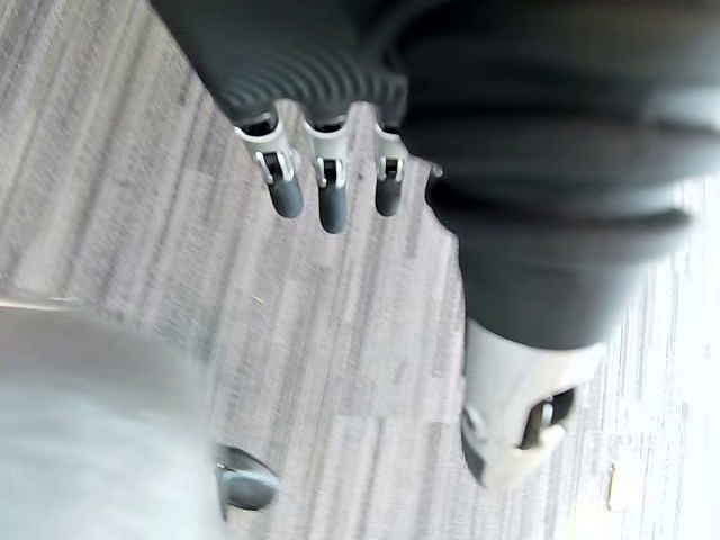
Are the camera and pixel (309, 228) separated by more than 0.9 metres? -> no
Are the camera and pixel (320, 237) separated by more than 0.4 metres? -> yes
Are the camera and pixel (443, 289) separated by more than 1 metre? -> no
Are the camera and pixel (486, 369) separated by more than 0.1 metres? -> no
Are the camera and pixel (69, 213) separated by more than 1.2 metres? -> no
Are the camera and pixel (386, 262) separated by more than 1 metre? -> no
